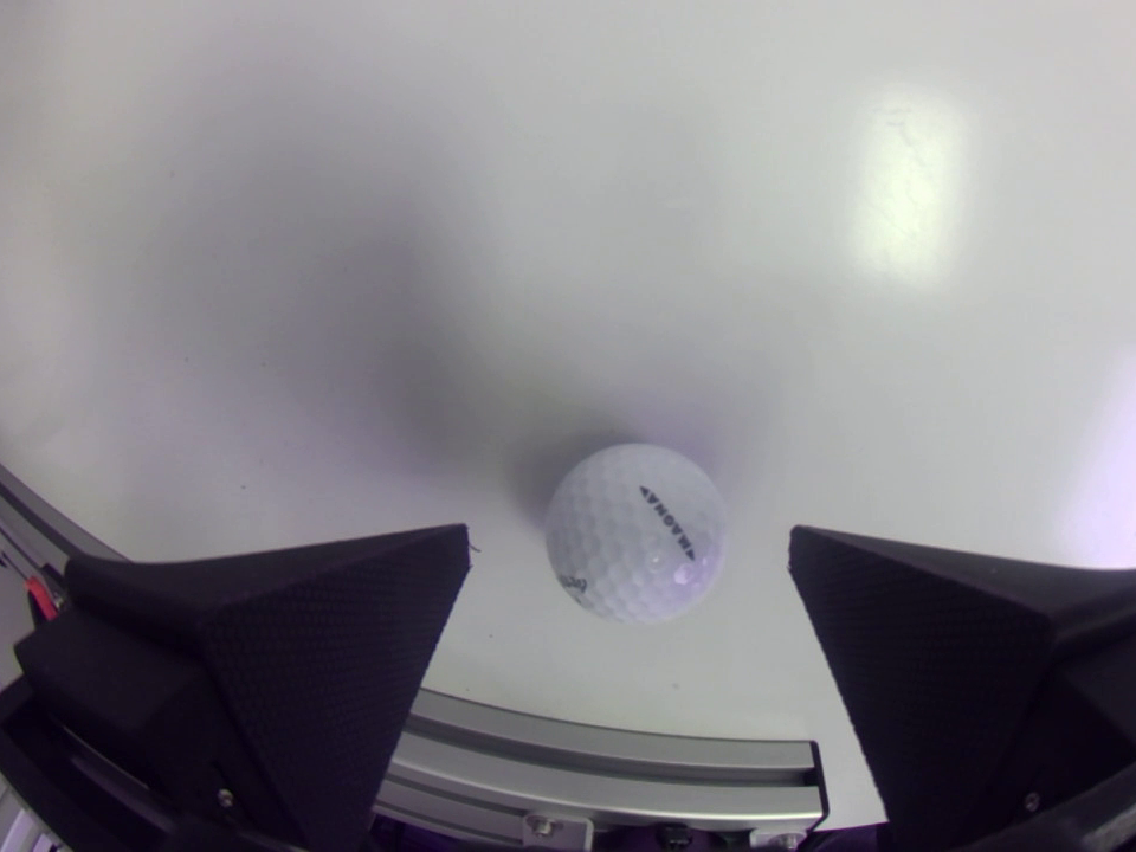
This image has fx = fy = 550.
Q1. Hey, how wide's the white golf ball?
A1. 0.038 m

